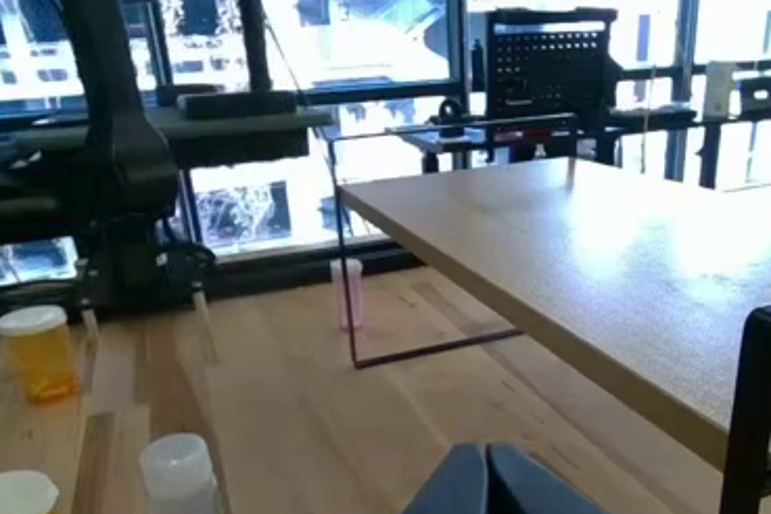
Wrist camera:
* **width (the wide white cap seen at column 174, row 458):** 1.3in
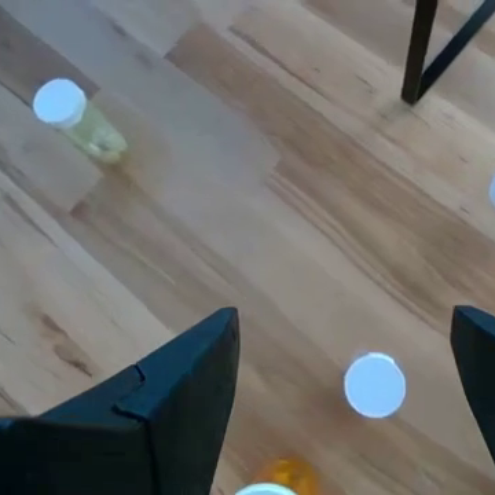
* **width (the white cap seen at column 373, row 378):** 1.0in
